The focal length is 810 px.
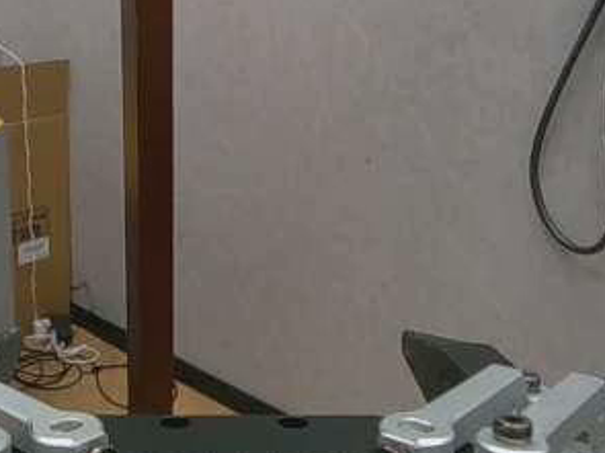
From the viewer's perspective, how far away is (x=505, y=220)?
114.7 cm

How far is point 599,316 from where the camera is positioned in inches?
43.31

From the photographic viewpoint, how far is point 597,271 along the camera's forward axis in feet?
3.568

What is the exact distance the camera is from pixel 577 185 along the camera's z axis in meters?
1.070

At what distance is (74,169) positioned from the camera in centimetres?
168.9

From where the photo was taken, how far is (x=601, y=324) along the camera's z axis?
1.102 metres

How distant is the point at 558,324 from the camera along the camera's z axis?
44.77 inches

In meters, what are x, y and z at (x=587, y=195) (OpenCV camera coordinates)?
(0.349, -0.041, 1.067)

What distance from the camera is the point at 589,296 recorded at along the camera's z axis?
1101 mm

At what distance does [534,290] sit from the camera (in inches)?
45.11

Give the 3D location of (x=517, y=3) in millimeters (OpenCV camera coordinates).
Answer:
(268, -283, 1046)
